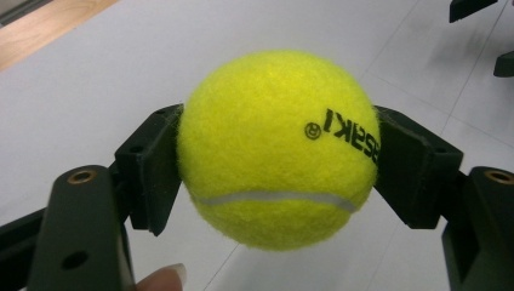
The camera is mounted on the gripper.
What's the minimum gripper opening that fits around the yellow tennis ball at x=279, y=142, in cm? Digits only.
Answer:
6.9
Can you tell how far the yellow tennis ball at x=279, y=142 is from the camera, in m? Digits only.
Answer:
0.075
